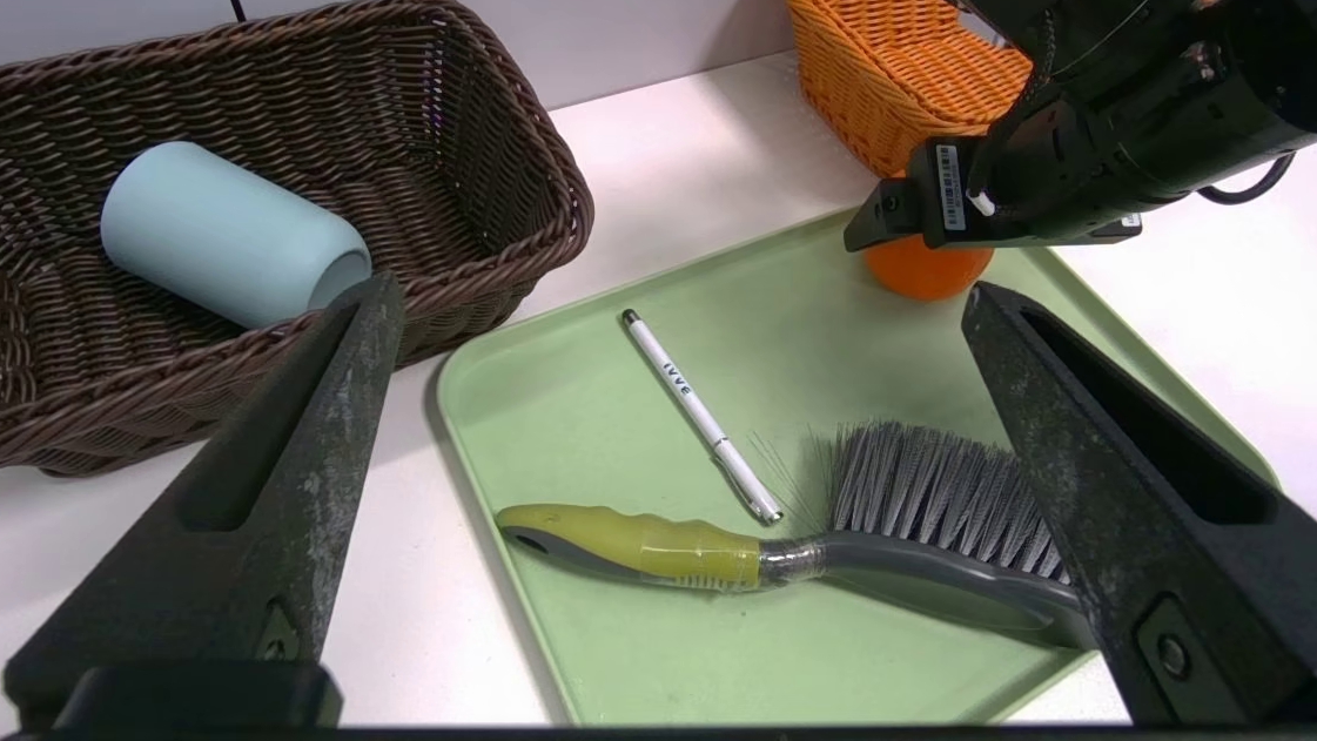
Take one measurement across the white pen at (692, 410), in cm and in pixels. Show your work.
True span: about 13.6 cm
Endpoints: (622, 315), (775, 522)
Span in the image = sqrt((775 - 622)^2 + (522 - 315)^2) = 257 px
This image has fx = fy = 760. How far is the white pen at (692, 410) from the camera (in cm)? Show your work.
Depth = focal length * true span / span in the image = 760 * 13.6 / 257 = 40.2 cm
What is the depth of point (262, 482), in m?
0.08
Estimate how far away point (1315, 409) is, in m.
0.43
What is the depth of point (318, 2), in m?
0.39
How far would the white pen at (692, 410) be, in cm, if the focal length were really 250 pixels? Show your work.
Depth = focal length * true span / span in the image = 250 * 13.6 / 257 = 13.2 cm
